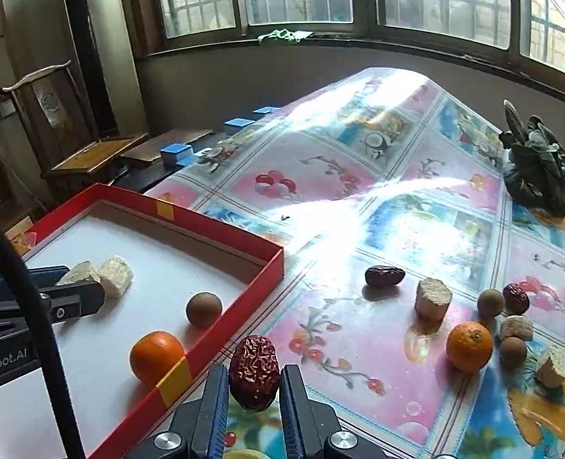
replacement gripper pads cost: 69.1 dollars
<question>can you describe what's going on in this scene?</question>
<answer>a gripper is holding a wrinkled dark red fruit over a table with a shiny floral and fruit patterned cloth. a shallow tray on the left holds an orange fruit, a small brown ball and some pale chunks, and similar items are scattered on the cloth to the right. there are windows along the back and a wooden chair at the far left.</answer>
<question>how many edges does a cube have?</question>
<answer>a cube has 12 edges.</answer>
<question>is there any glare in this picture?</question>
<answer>yes, there's bright light reflecting off the shiny tablecloth, mostly toward the far side.</answer>
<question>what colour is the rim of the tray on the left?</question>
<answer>it's mostly red, with a few yellow patches.</answer>
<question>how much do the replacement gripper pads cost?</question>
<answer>69.1 dollars</answer>
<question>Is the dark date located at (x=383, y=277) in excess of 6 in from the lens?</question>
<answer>Yes</answer>
